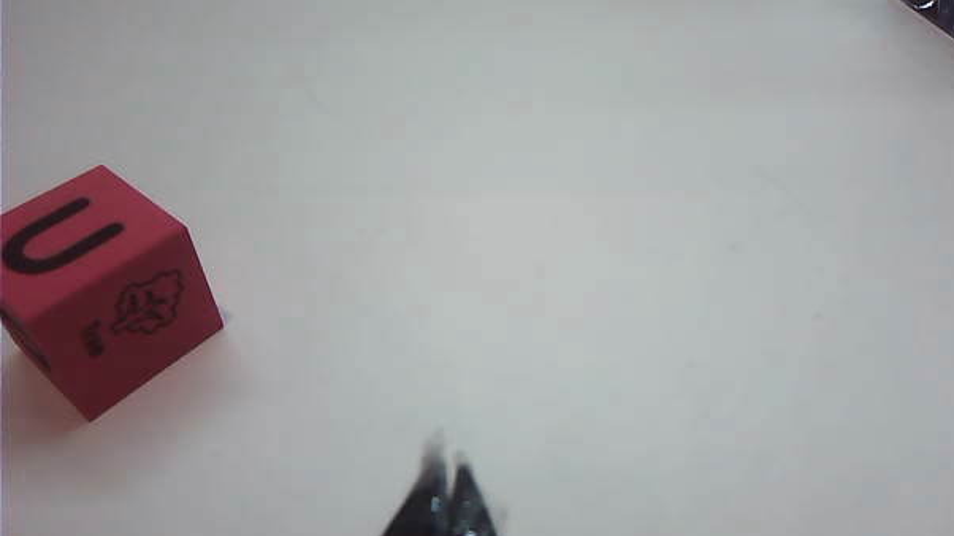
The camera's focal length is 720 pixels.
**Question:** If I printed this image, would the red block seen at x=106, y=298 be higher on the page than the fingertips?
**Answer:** yes

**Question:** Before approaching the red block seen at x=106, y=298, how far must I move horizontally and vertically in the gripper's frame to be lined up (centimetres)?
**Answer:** 12 cm left, then 6 cm down

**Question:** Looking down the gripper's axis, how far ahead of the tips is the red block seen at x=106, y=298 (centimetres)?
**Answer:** around 11 cm

